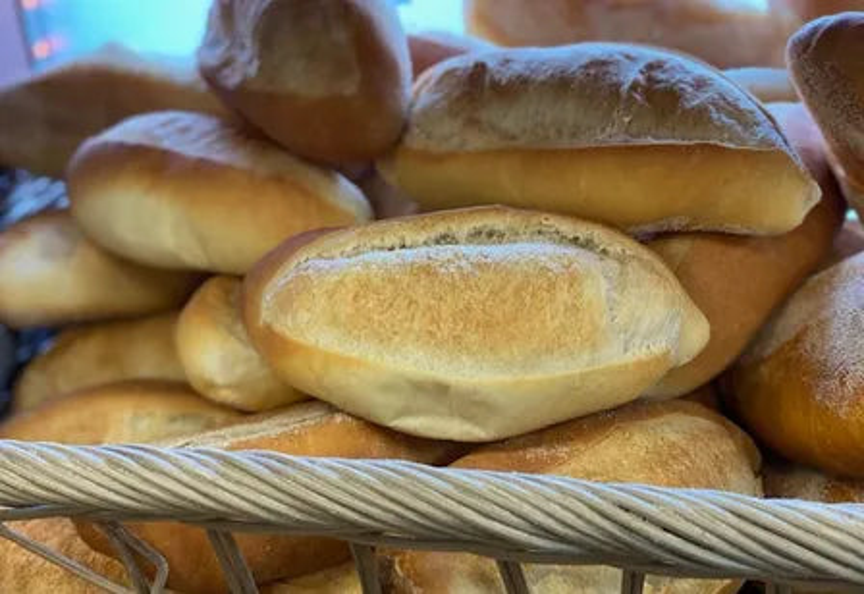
<question>The french bread roll @ (469, 319), length end to end?
[1] 6.1 inches
[2] 12.3 inches</question>
<answer>1</answer>
<question>Check whether the french bread roll @ (469, 319) measures more than 4 inches from side to side.
[1] No
[2] Yes</question>
<answer>1</answer>
<question>Can you tell how far the french bread roll @ (469, 319) is from the camera?
[1] 21.7 inches
[2] 10.9 inches</question>
<answer>1</answer>
